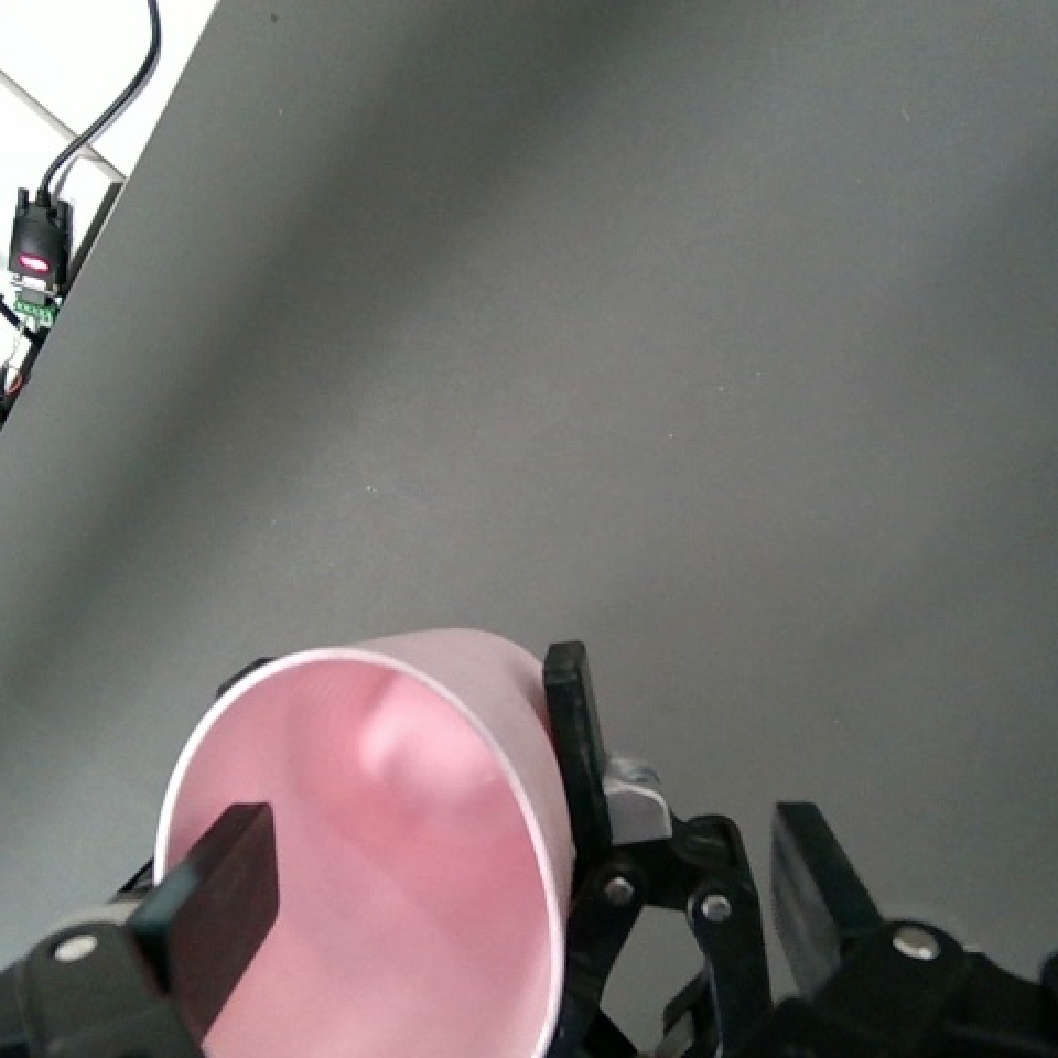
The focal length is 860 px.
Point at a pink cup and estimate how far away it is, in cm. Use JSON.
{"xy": [397, 754], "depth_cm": 22.2}
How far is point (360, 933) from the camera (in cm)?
19.8
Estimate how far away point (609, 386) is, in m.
0.53
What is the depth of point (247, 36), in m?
0.50
